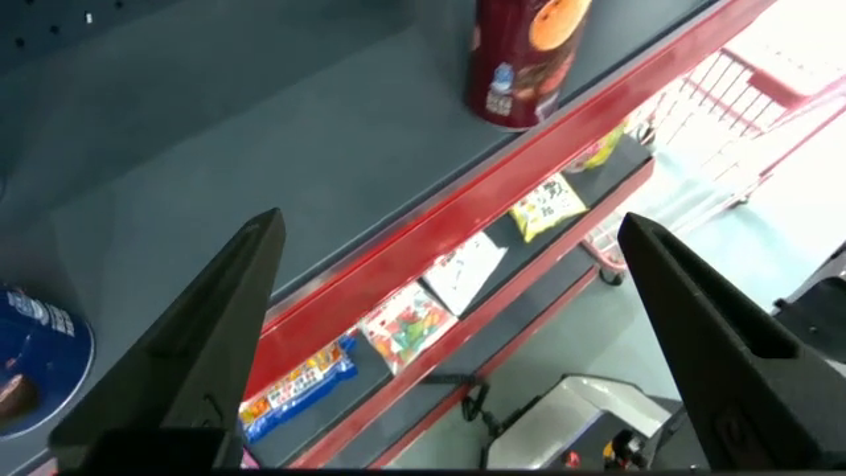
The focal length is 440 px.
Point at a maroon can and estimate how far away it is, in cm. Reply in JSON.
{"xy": [526, 33], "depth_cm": 24.1}
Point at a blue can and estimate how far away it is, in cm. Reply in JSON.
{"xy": [45, 335], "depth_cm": 19.8}
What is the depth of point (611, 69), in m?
0.33
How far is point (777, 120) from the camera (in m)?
0.67
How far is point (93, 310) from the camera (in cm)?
23.7
